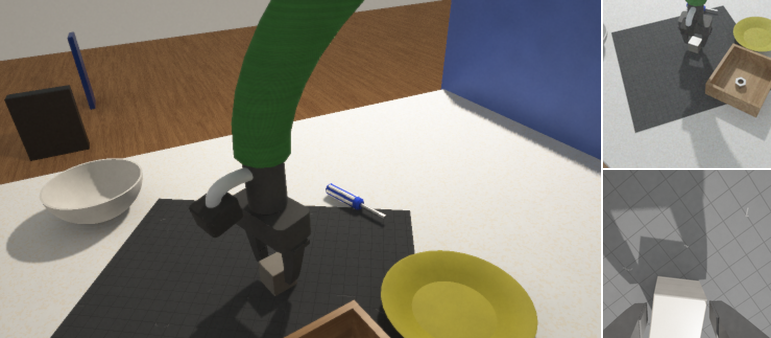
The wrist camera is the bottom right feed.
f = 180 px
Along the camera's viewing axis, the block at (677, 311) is 10 cm out.
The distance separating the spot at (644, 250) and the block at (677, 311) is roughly 5 cm.
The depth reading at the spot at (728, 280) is 14 cm.
